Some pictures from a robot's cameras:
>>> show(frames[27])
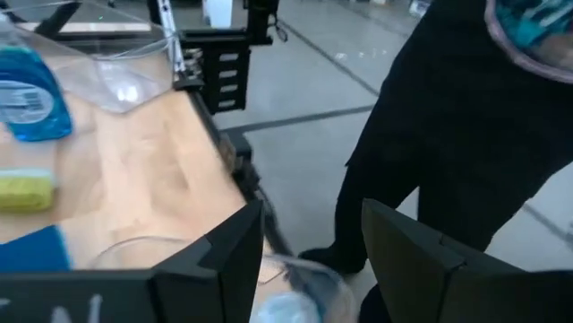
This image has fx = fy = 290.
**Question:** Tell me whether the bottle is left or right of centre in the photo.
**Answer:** Left.

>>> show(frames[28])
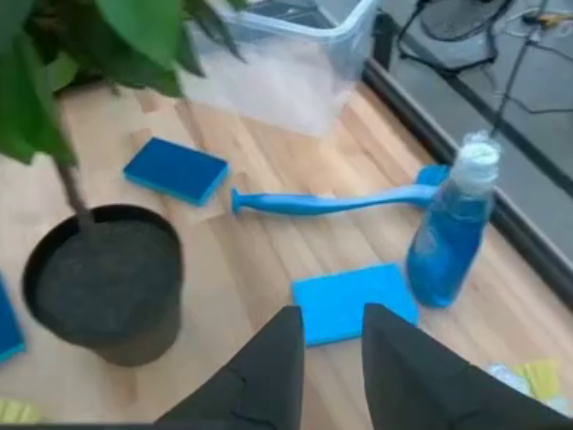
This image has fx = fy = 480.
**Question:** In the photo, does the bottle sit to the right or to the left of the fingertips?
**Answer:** Right.

